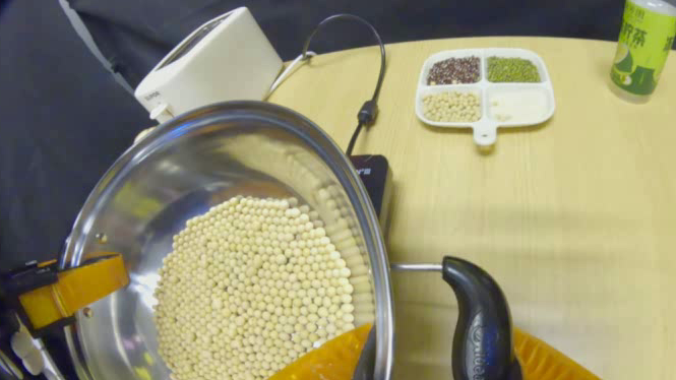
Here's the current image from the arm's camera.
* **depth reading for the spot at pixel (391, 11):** 0.491 meters.
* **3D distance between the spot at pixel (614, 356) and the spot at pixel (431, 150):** 0.284 meters.
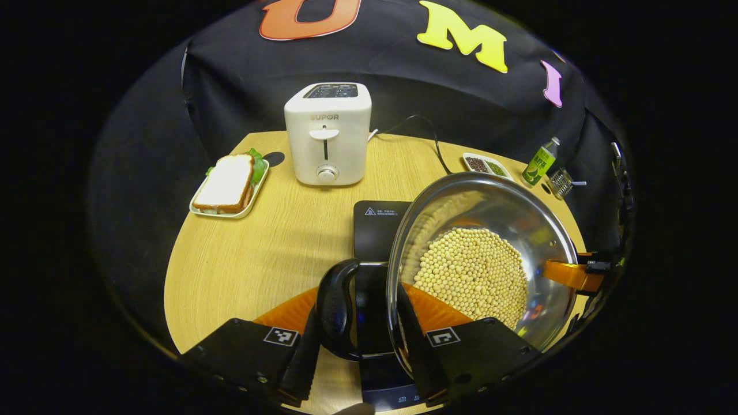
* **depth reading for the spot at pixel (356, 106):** 0.195 meters.
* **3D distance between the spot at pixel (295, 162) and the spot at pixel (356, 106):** 0.132 meters.
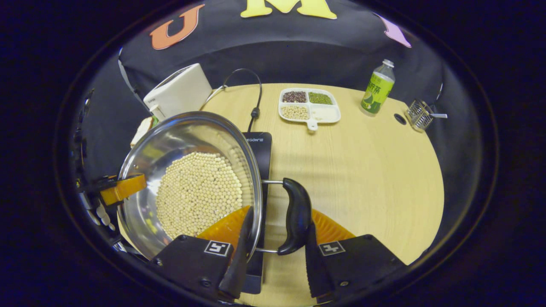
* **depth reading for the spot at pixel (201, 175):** 0.200 meters.
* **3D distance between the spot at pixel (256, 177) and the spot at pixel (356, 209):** 0.205 meters.
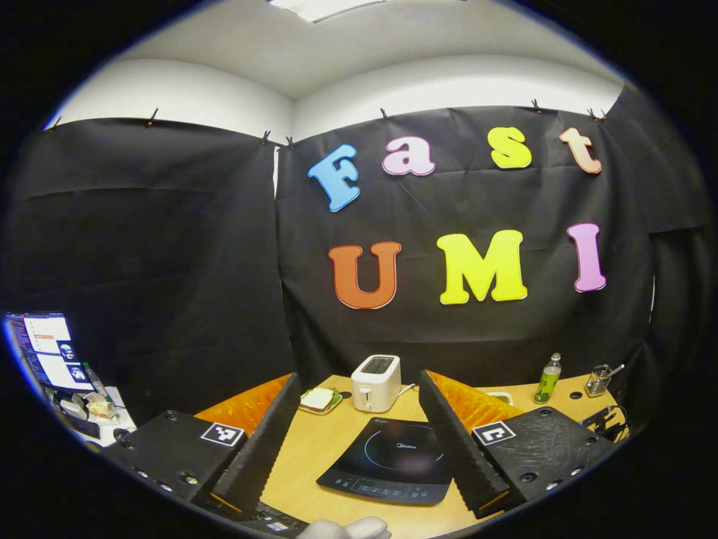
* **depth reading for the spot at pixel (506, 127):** 0.704 meters.
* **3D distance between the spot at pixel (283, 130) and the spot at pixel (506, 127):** 1.460 meters.
